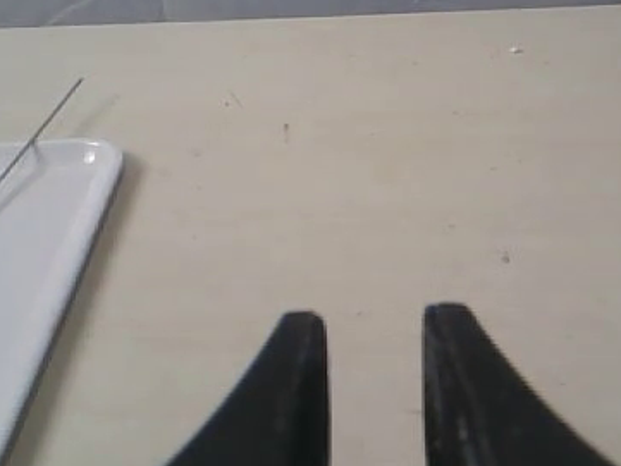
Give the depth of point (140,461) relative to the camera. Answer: About 342 millimetres.
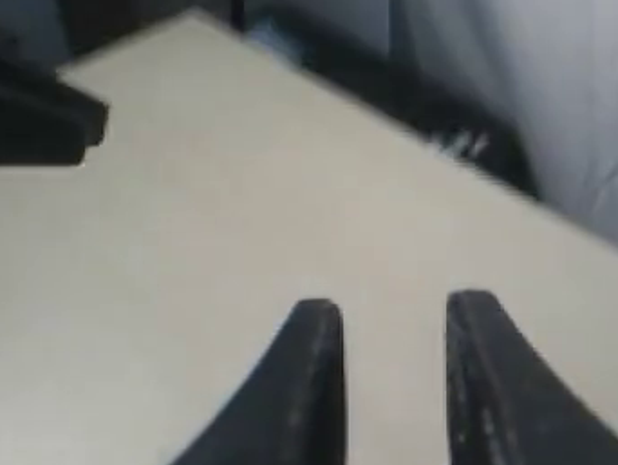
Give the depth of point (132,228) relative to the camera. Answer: About 877 millimetres.
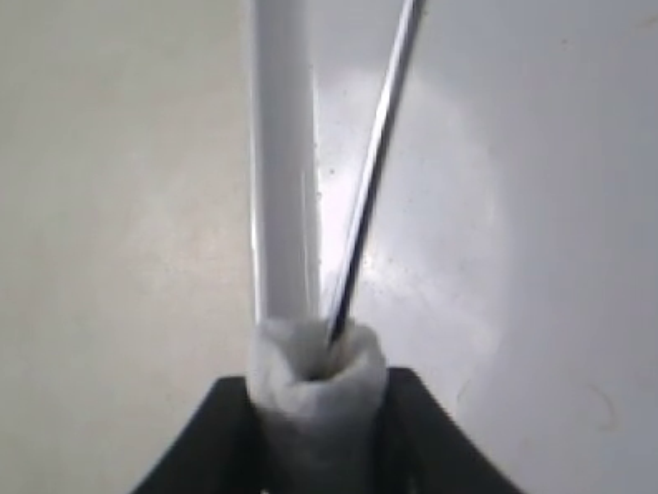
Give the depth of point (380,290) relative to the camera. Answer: About 232 millimetres.
